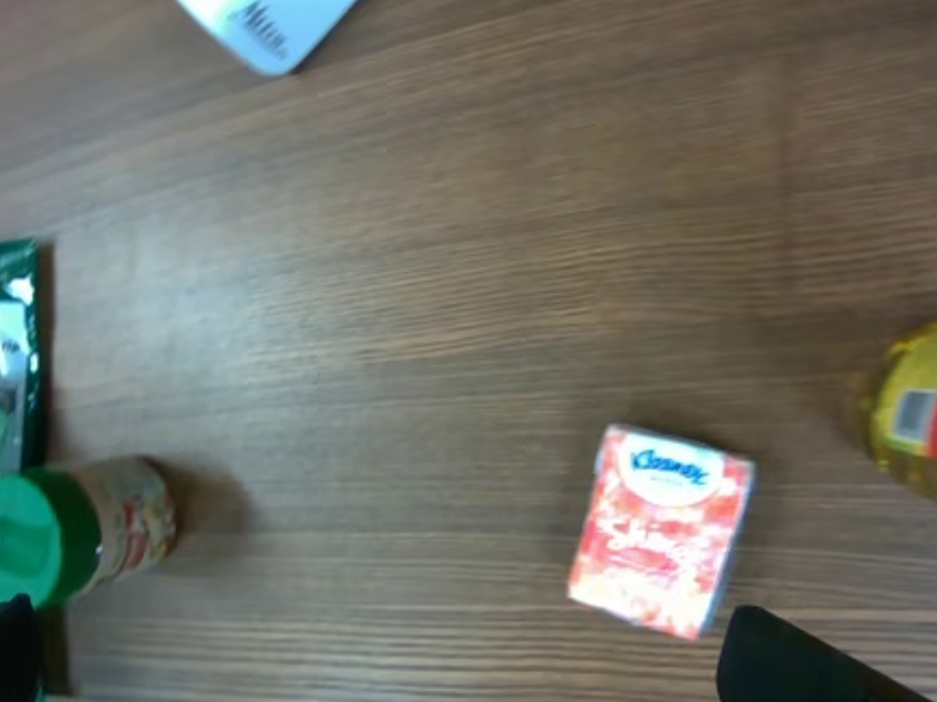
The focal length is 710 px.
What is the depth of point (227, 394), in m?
0.378
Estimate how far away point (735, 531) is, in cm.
26.5
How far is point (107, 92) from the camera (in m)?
0.407
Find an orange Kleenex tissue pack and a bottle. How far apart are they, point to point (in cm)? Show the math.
Orange Kleenex tissue pack: at (670, 498), depth ≈ 27.1 cm
Bottle: at (66, 527), depth ≈ 31.9 cm
Offset in the image plane ≈ 25.5 cm
Depth offset = 31.9 − 27.1 = 4.8 cm
Distance = √(offset in the image plane² + depth offset²) = √(25.5² + 4.8²) = 25.9 cm
